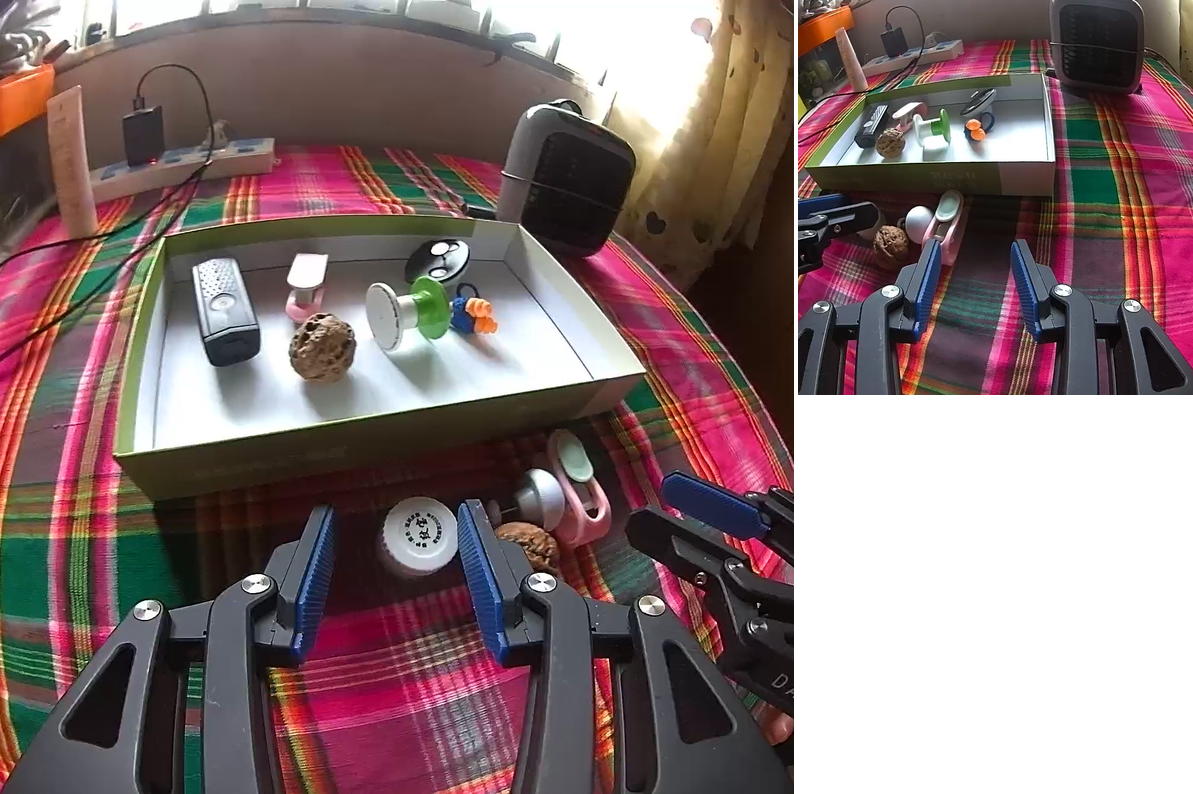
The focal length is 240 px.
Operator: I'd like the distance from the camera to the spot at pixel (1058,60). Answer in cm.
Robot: 25.1
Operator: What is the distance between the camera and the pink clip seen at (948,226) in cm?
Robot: 14.9
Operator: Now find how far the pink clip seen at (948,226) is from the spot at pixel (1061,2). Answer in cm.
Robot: 26.3
